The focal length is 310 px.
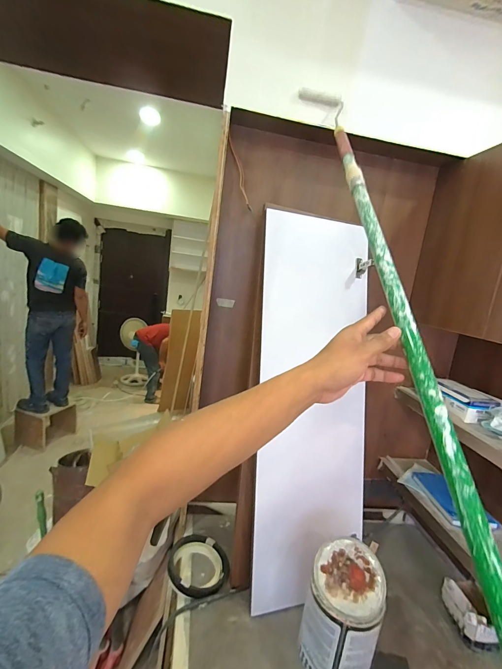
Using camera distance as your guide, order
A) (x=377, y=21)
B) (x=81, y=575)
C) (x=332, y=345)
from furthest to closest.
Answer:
(x=377, y=21) → (x=332, y=345) → (x=81, y=575)

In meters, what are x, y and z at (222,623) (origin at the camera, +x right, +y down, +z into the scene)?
(-0.072, 0.735, 0.778)

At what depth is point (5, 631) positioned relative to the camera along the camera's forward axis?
191 mm

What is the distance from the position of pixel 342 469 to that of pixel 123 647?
1.309 m

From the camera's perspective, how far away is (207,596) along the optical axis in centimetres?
82.7

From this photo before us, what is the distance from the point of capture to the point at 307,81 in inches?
32.31

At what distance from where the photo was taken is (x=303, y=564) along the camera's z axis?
0.849 meters

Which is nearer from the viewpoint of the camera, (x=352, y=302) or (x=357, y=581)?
(x=357, y=581)

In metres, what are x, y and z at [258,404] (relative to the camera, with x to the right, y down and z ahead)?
(0.008, 0.081, 0.358)

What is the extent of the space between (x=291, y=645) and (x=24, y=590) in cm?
82.0

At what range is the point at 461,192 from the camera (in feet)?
2.938

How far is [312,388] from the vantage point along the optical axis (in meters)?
0.374

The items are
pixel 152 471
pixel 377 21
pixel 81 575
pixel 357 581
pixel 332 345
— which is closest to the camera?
pixel 81 575

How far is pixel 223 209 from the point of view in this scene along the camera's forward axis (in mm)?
943

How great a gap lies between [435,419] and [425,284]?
78.7 cm

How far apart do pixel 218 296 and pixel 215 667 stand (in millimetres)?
931

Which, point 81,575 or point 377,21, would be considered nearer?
point 81,575

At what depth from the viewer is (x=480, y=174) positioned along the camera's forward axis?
2.754 ft

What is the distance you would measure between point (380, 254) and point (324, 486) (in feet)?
2.290

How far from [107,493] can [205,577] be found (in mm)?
824

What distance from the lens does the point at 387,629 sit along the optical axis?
32.15 inches

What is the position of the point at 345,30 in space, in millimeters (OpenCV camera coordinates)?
(245, -787, 794)

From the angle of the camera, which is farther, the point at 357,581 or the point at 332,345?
the point at 357,581
